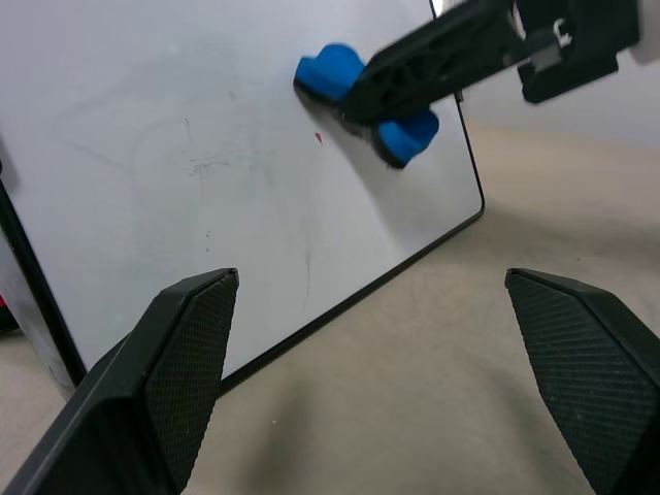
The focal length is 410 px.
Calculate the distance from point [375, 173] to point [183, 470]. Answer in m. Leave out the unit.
0.167
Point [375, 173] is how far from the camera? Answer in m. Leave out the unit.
0.210
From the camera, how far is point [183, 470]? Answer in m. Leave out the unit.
0.071
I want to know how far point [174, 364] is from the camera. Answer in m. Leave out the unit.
0.067
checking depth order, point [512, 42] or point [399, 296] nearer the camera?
point [512, 42]
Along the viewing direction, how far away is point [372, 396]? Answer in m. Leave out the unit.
0.147
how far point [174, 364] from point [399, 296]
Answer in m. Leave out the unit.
0.147
